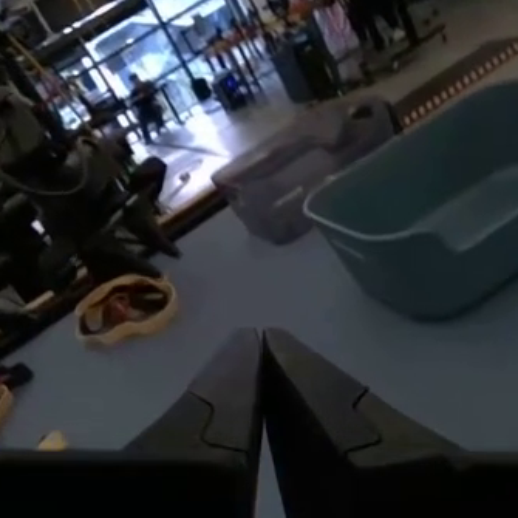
left shift needed to align gripper with the teal basket @ column 470, row 197? True or false?
false
Tell me how far into the scene the teal basket @ column 470, row 197 sits, measured from the camera. Report lengths in inches.
17.0 in
